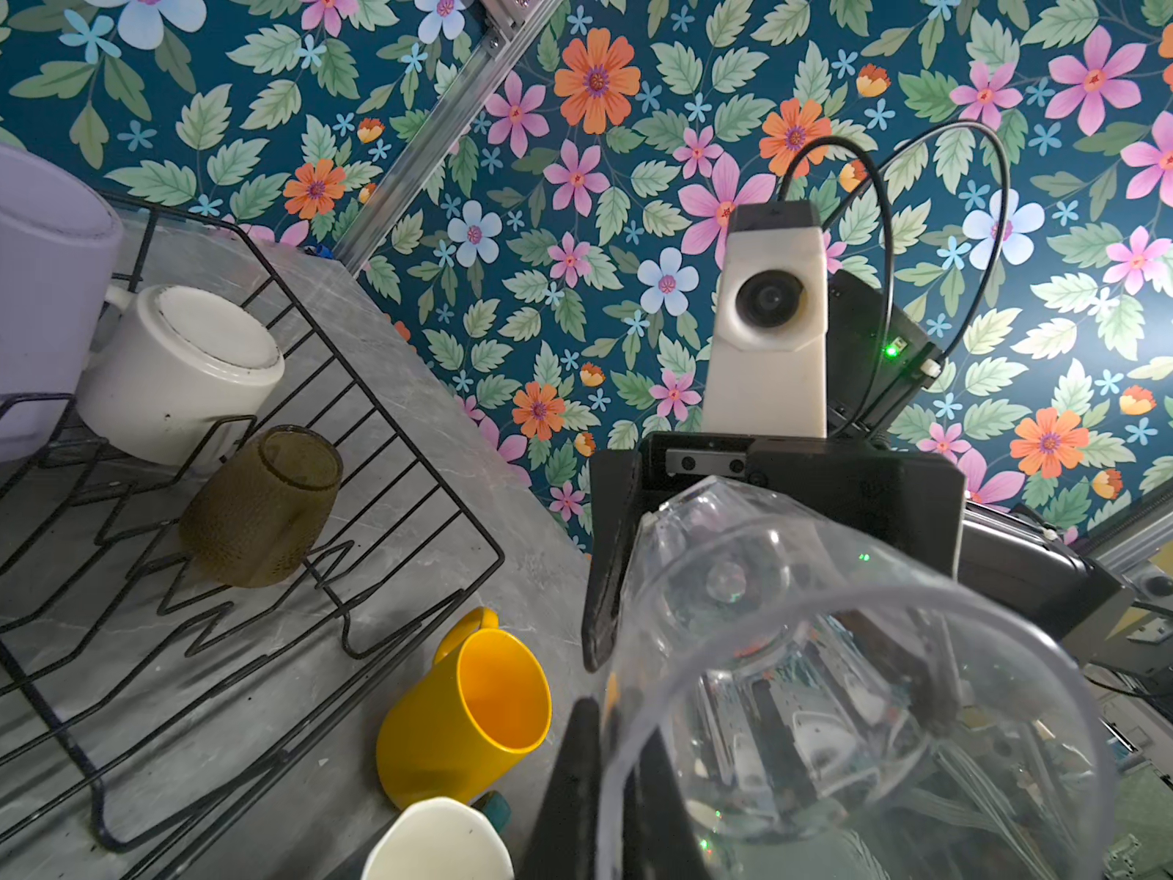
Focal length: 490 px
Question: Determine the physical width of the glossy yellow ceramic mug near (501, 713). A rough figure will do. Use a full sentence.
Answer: The width across the glossy yellow ceramic mug near (501, 713) works out to 8 centimetres.

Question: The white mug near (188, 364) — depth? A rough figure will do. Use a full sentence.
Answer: The white mug near (188, 364) is at a depth of 29 centimetres.

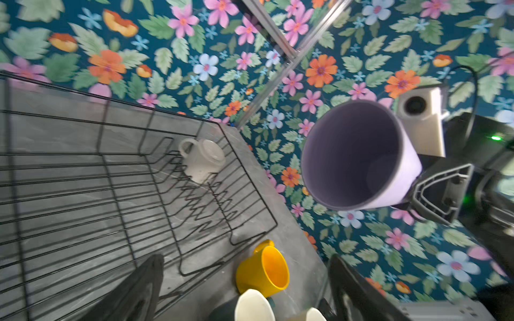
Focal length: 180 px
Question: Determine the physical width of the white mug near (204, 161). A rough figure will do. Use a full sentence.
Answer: The width across the white mug near (204, 161) works out to 9 centimetres.

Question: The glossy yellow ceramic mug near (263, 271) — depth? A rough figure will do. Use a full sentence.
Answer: The glossy yellow ceramic mug near (263, 271) is at a depth of 35 centimetres.

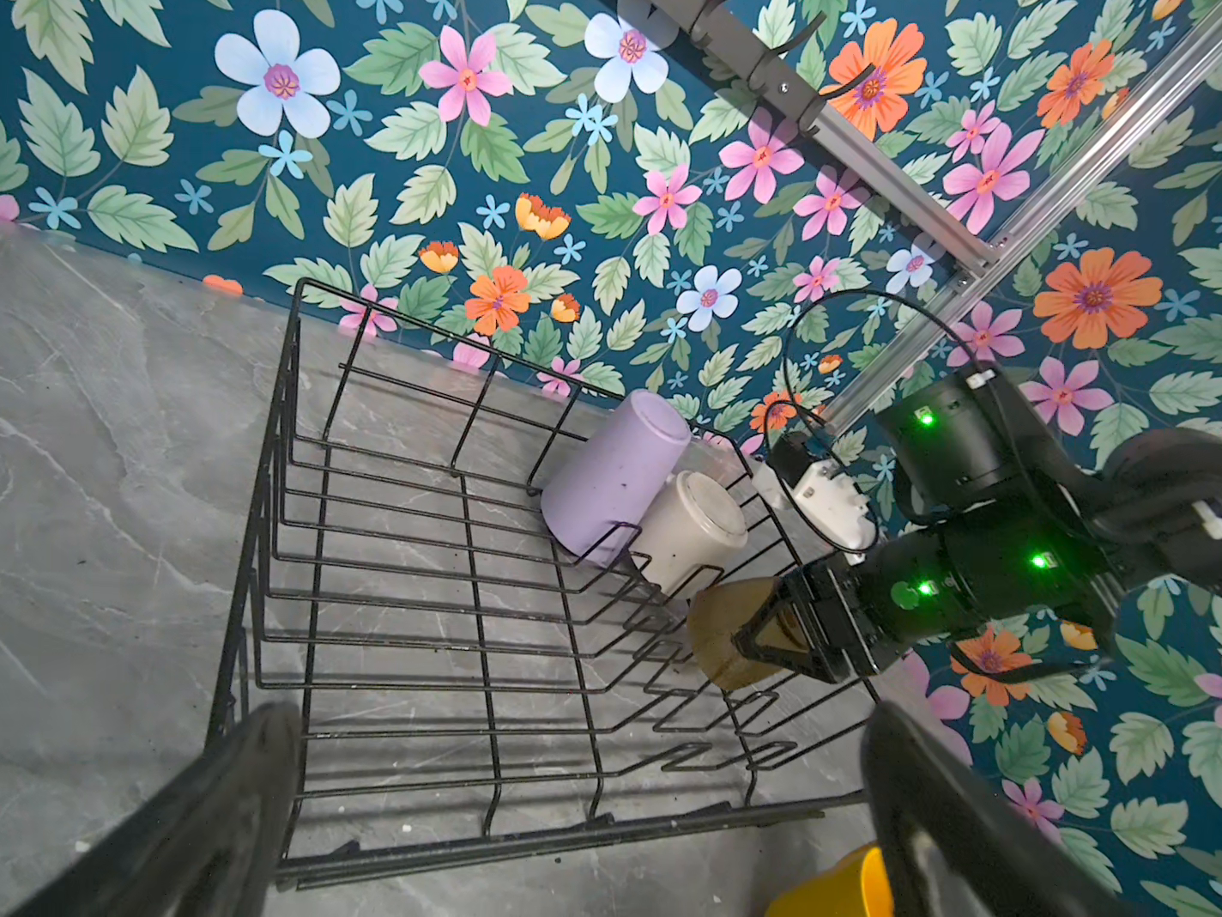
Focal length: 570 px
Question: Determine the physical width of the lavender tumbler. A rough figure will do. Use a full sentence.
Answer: The width across the lavender tumbler works out to 7 centimetres.

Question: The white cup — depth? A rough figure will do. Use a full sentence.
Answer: The white cup is at a depth of 49 centimetres.

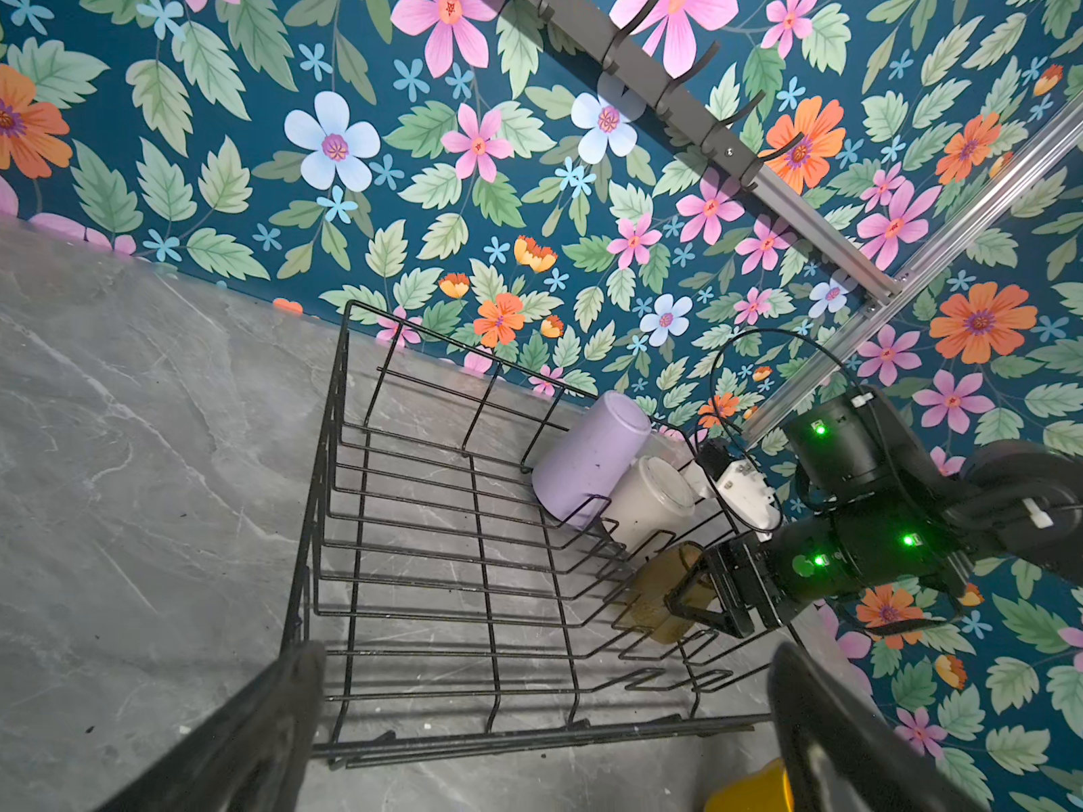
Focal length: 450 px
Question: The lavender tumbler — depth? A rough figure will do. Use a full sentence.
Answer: The lavender tumbler is at a depth of 47 centimetres.

